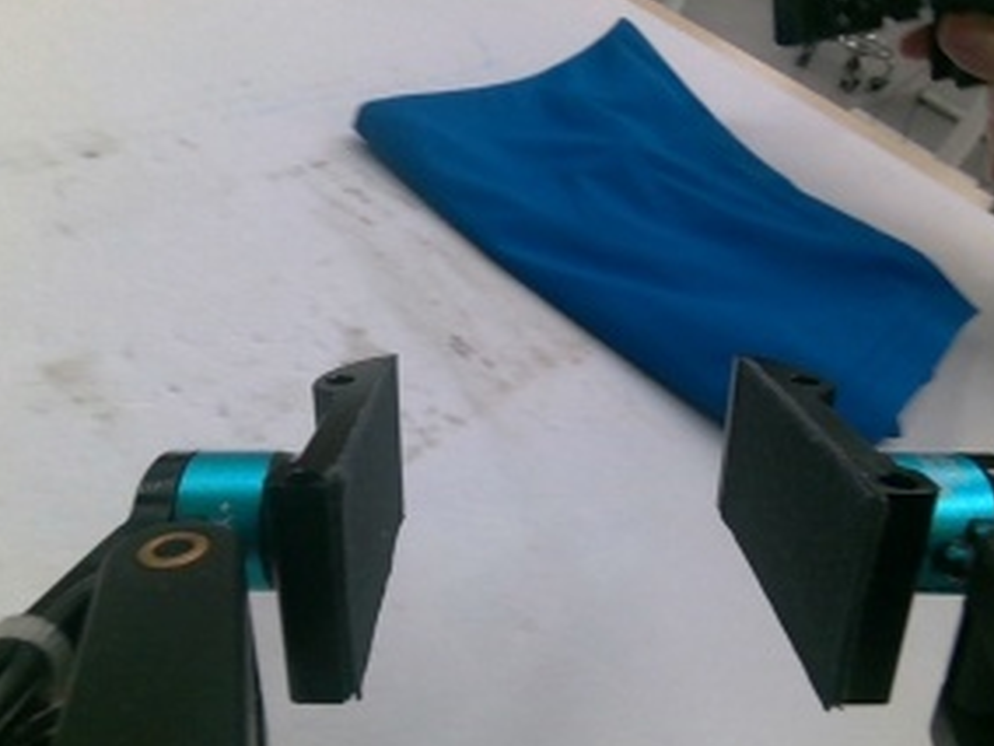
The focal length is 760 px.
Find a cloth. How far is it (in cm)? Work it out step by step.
Position in the image: (575, 162)
Opposite edges: (494, 88), (897, 409)
Apparent span = √((897 − 494)² + (409 − 88)²) = 515 px
Physical span ≈ 21.8 cm
Distance from the camera = focal length × physical span ÷ apparent span = 760 × 21.8 ÷ 515 = 32.2 cm
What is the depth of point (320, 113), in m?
0.308
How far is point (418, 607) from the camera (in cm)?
17.0
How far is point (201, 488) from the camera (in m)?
0.081
